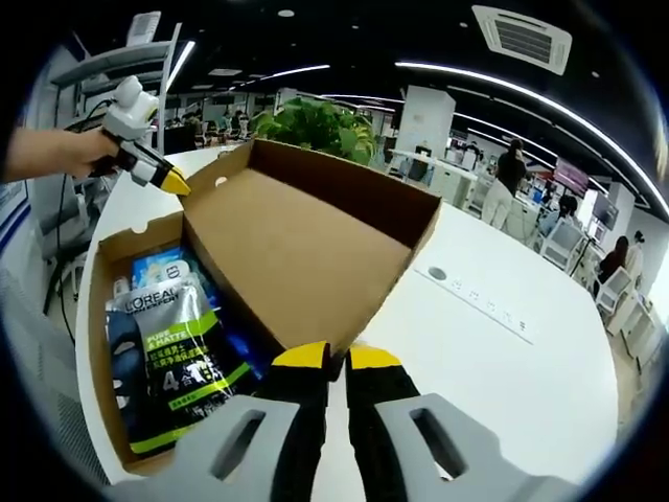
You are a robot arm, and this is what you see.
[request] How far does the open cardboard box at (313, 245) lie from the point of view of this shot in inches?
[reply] roughly 8.0 in
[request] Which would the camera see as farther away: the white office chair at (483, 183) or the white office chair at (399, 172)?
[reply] the white office chair at (399, 172)
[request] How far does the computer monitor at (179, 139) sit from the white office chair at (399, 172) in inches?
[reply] roughly 153.5 in
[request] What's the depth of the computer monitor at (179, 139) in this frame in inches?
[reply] roughly 75.8 in
